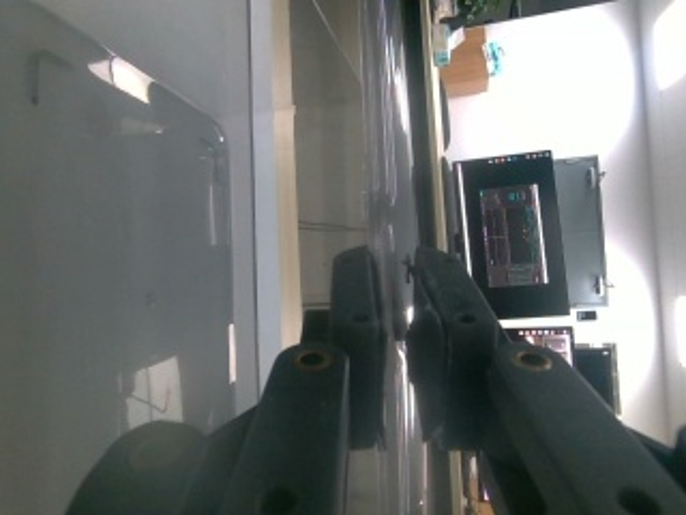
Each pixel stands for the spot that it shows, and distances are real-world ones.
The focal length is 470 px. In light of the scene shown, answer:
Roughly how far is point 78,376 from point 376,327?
15.5 centimetres

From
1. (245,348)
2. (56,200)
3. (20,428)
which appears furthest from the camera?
(245,348)

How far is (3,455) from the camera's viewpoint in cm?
15.2

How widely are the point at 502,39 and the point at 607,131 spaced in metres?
1.19

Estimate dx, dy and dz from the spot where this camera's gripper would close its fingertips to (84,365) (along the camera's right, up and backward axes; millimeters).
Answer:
(-113, -37, -73)

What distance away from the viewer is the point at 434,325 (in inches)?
3.20

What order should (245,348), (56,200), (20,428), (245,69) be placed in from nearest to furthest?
(20,428)
(56,200)
(245,348)
(245,69)

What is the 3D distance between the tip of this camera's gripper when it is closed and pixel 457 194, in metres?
1.72

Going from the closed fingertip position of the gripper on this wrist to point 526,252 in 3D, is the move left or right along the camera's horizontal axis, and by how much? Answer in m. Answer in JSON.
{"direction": "right", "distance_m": 0.649}

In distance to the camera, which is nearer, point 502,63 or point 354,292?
point 354,292

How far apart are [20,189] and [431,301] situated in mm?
156

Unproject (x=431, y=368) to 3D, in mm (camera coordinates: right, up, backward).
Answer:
(16, -20, -83)

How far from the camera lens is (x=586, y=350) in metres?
3.87

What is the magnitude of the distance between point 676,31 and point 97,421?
178.84 inches

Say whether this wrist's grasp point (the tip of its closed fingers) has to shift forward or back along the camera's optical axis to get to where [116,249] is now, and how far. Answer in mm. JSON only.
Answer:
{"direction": "forward", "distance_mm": 96}

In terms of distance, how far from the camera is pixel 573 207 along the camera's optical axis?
3945mm

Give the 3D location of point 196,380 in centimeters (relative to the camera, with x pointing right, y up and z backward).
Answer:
(-8.1, -6.8, -25.7)

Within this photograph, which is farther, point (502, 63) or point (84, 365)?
point (502, 63)

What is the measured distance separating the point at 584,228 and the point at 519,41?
1.70 meters

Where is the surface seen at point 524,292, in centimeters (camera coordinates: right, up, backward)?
(64.9, -12.7, -165.6)

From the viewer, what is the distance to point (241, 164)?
0.33 metres

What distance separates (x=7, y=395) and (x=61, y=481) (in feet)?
0.14

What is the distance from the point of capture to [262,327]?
1.108 feet

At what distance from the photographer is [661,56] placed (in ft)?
11.92

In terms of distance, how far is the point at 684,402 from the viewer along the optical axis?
12.103 feet

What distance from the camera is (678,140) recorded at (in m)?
3.52
